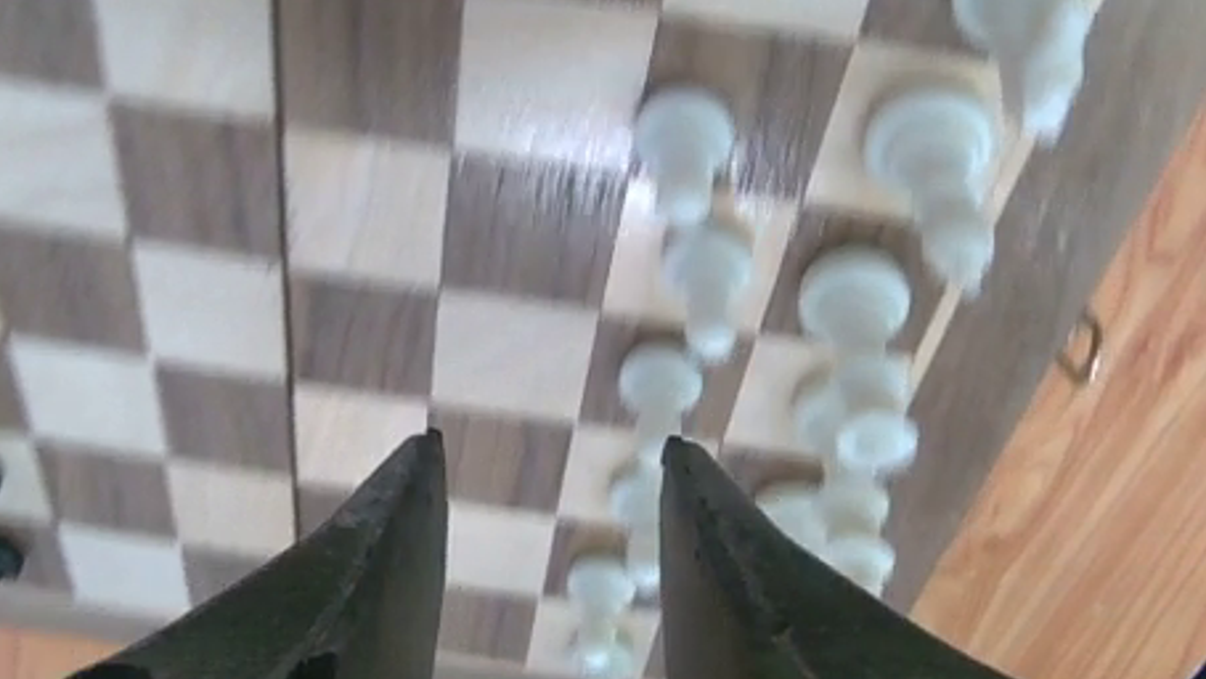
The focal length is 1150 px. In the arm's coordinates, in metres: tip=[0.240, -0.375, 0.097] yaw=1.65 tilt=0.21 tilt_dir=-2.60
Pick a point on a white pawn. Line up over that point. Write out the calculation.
White pawn: pixel (687, 131)
Spot straight below the gripper: (590, 196)
Gap right in the picture ≈ 0.015 m
Gap up in the picture ≈ 0.016 m
Picture right, in the arm's axes = (cos(yaw), sin(yaw)) = (cos(1.65), sin(1.65)) = (-0.079, 0.997)
Picture up, in the arm's axes = (-sin(yaw), cos(yaw)) = (-0.997, -0.079)
Move = gap right · picture right + gap up · picture up = 0.015 · (-0.079, 0.997) + 0.016 · (-0.997, -0.079) = (-0.017, 0.014) m
New position = tip + move = (0.240, -0.375) + (-0.017, 0.014) = (0.223, -0.361) m
Distance to move = √((-0.017)² + 0.014²) = 0.022 m
Lined up before the move (within 0.02 m)? 0.022 ≥ 0.02, so no
